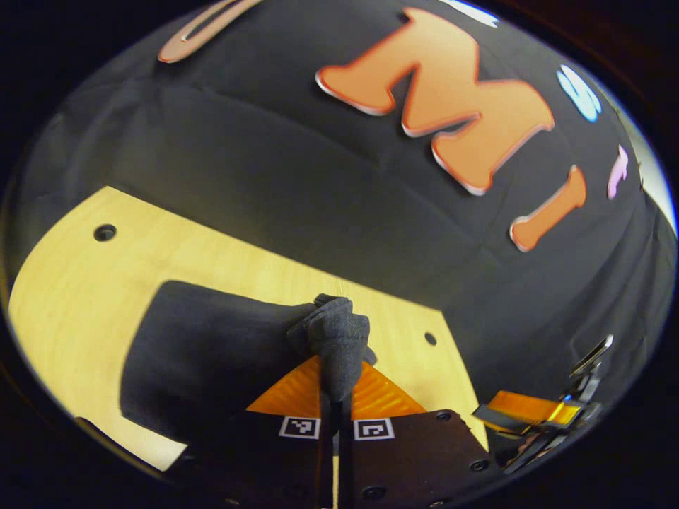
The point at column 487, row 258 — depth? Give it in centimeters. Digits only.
52.1
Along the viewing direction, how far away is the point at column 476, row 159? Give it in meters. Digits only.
0.321
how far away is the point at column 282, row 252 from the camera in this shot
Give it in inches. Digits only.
22.3
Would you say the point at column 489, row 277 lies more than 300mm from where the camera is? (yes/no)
yes
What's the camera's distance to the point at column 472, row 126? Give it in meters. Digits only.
0.271
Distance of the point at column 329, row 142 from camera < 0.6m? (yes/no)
yes
